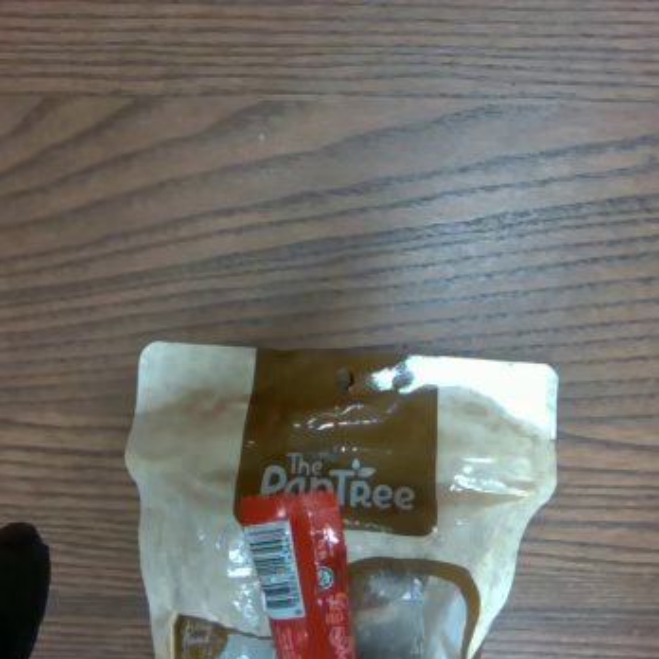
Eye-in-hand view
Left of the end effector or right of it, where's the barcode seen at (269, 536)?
left
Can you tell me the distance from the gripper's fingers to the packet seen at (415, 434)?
13.0 centimetres
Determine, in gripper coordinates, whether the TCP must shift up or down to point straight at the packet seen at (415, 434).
down
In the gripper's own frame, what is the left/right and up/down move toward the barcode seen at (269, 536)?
left 3.1 centimetres, down 7.6 centimetres
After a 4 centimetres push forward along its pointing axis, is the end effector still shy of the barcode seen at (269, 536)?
yes
